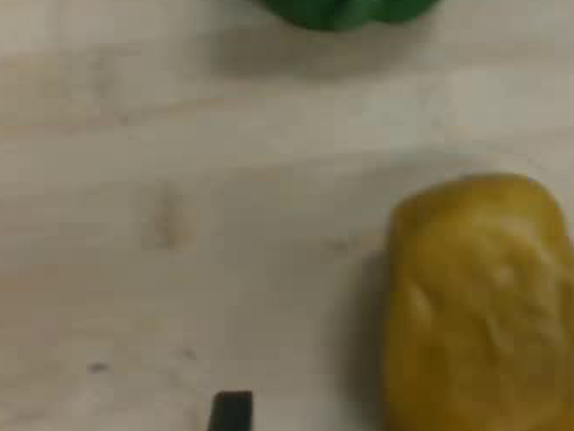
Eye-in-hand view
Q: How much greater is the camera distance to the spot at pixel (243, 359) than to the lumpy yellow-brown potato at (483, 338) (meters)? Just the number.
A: 0.050
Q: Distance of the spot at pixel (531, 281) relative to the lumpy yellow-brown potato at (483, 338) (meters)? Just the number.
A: 0.019
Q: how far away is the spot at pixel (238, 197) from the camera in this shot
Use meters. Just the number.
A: 0.332
